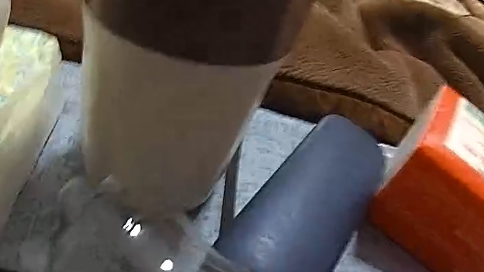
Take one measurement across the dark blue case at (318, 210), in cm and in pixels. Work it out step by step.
Actual span ≈ 5.1 cm
Edges: (270, 176), (353, 236)
Span in pixels = √((353 − 270)² + (236 − 176)²) = 102 px
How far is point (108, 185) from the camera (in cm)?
17.9
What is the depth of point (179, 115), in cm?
14.7
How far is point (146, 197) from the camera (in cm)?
18.2
